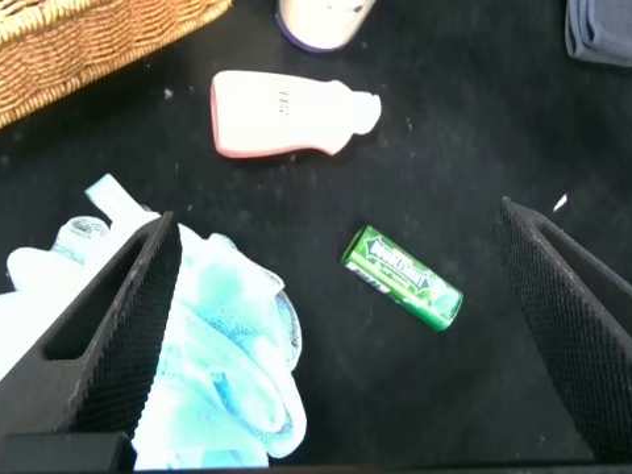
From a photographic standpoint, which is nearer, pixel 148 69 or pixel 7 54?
pixel 7 54

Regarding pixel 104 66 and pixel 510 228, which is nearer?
pixel 510 228

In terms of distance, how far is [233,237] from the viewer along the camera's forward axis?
0.261 meters

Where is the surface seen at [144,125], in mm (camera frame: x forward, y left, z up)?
(262, 107, 70)

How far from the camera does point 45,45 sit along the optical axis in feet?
0.690

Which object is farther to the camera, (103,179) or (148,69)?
(148,69)

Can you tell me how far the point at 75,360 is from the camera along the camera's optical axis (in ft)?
0.234

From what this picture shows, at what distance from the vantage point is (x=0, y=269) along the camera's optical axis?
218 mm

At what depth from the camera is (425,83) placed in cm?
34.2

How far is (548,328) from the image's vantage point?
0.097 metres

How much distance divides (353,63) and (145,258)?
27.5 centimetres

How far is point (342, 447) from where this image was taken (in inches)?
9.81

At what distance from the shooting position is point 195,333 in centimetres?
14.6

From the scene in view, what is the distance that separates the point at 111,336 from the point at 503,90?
38.0 cm

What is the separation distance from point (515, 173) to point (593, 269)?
0.282 metres

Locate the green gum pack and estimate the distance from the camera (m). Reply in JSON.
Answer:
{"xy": [403, 277], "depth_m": 0.274}

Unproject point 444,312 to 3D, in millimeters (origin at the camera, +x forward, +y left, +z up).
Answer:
(277, -83, -49)

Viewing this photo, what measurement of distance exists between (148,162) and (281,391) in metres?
0.165
